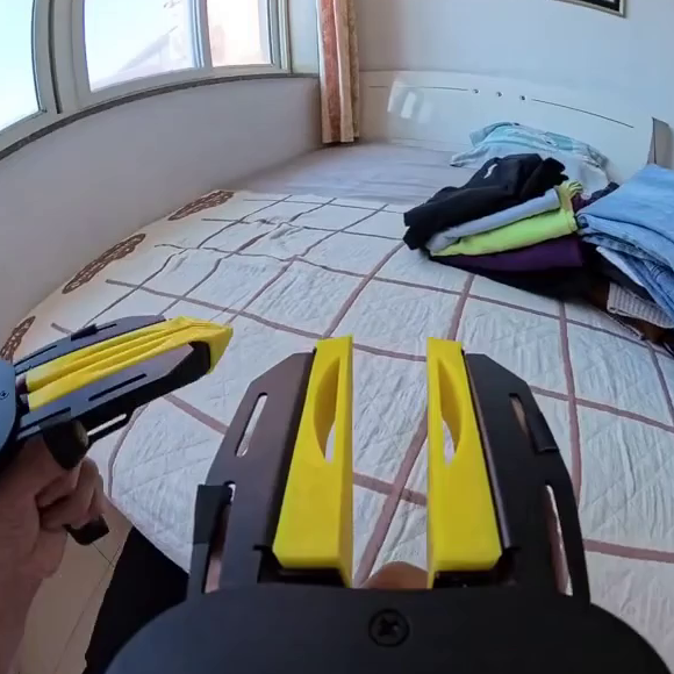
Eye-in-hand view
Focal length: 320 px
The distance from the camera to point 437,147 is 181 centimetres.
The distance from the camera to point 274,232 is 85 centimetres.
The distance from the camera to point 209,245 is 85 centimetres.
